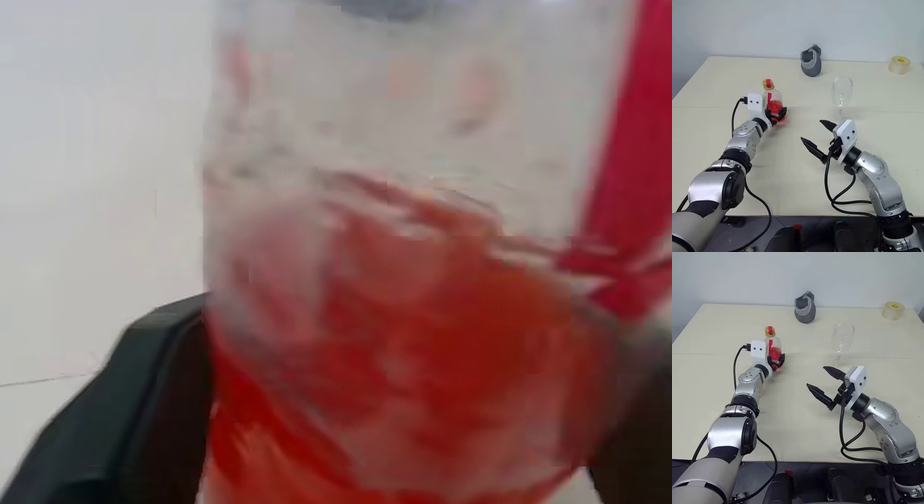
i need the depth for the surface at [209, 320]
Report lengths in cm.
8.3 centimeters.
Estimate the distance from the camera to the surface at [111, 375]. Report lengths in cm.
6.8 centimeters.
Depth of the surface at [220, 418] from the viewer? Report lengths in cm.
8.3 centimeters.
From the surface at [209, 320], how far is the surface at [111, 375]? Report lengths in cm.
1.8 centimeters.
The surface at [154, 382] and the surface at [220, 418]: distance? Report lengths in cm.
1.8 centimeters.
I'd like the distance from the camera to the surface at [154, 382]. Report lengths in cm.
6.8 centimeters.
